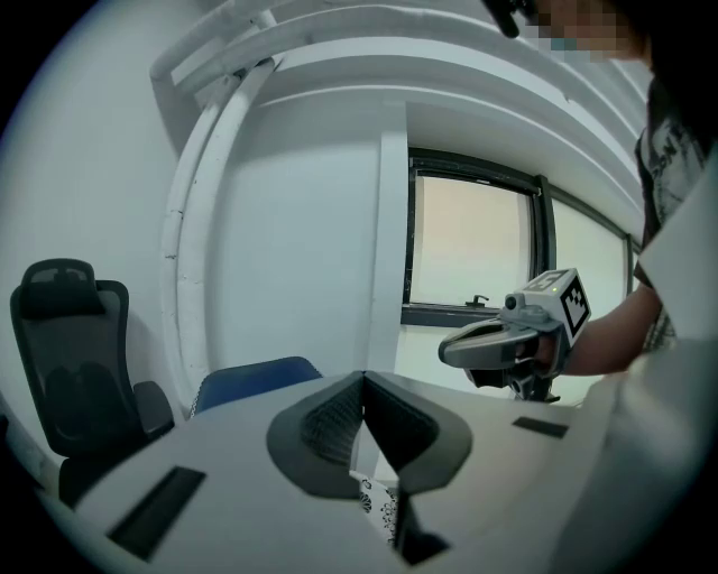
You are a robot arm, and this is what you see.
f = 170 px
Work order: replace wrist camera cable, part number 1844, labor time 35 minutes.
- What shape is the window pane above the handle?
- Rectangular
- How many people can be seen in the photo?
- One
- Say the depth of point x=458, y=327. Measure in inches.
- 33.0 inches
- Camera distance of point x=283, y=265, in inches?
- 22.9 inches
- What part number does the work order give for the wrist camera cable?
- 1844
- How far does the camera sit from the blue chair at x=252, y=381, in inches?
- 13.5 inches
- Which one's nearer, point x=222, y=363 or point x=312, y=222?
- Point x=312, y=222
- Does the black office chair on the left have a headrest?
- Yes, it does
